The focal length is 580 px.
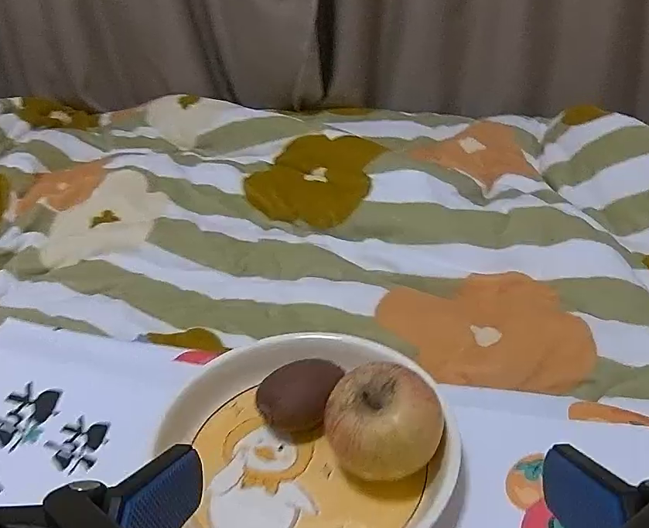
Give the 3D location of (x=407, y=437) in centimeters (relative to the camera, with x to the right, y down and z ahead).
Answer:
(4.6, 9.7, 31.1)

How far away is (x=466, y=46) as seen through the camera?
4.064 feet

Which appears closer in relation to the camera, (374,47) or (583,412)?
(583,412)

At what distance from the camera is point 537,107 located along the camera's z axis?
1.26 meters

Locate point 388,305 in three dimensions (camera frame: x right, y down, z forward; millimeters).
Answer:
(84, 54, 756)

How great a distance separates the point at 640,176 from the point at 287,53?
76.6 cm

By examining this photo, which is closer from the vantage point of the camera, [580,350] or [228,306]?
[580,350]

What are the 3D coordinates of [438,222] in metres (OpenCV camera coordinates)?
(0.169, -0.063, 0.853)

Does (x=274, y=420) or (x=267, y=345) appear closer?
(x=274, y=420)

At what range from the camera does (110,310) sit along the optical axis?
0.84 m

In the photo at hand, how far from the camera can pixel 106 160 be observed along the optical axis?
120.2 cm

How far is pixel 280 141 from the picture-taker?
1156 mm

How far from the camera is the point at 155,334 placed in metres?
0.79

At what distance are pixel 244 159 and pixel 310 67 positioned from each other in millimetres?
261

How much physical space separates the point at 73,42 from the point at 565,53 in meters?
1.30

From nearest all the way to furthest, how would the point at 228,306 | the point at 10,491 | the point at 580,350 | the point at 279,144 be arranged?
the point at 10,491 → the point at 580,350 → the point at 228,306 → the point at 279,144

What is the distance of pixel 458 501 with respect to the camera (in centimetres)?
33.3

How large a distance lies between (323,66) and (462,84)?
1.073ft

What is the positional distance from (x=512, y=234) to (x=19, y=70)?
153.7cm

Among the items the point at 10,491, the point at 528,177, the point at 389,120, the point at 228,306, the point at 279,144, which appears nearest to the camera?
the point at 10,491

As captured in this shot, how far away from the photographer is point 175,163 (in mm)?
1147

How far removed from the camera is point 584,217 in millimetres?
819

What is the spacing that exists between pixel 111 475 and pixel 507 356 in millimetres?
475
